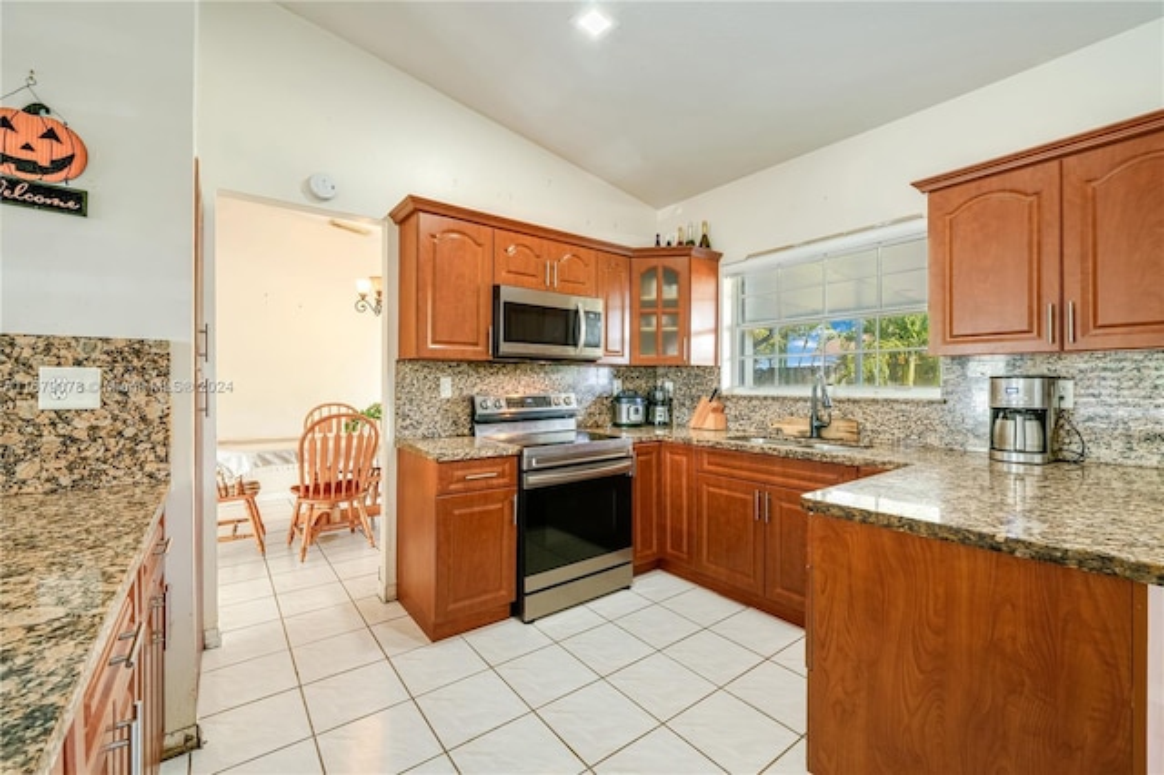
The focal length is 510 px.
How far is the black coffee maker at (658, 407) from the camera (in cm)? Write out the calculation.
Edges: (660, 382), (660, 427)
Real size ≈ 32.6 cm
Size in pixels = 427 - 382 = 45 px
Depth = focal length · real size / size in pixels = 510 · 32.6 / 45 = 369.5 cm
